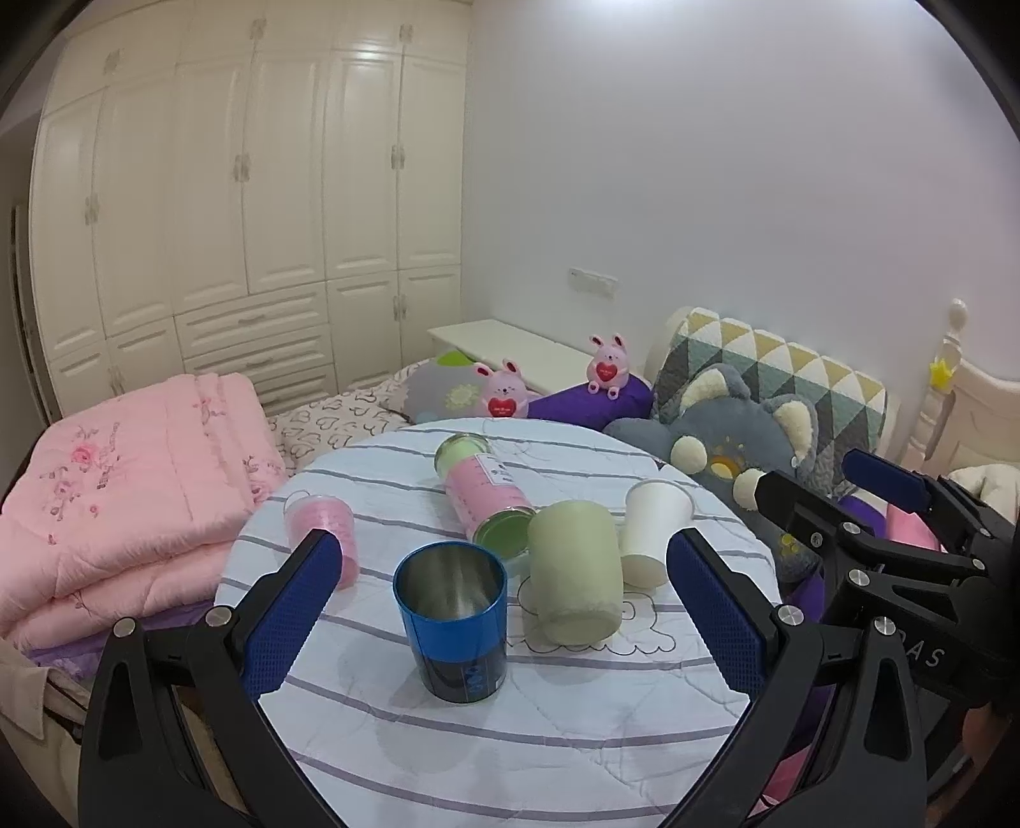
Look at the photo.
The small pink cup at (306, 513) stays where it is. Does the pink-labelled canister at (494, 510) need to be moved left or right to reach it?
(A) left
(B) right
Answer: (A)
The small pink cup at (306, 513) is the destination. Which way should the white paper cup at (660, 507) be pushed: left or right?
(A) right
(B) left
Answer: (B)
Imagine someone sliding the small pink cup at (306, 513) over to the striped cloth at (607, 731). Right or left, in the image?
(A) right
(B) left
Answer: (A)
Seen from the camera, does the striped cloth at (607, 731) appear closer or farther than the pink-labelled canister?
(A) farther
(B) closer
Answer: (B)
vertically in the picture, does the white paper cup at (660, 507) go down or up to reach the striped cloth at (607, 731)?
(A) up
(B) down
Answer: (B)
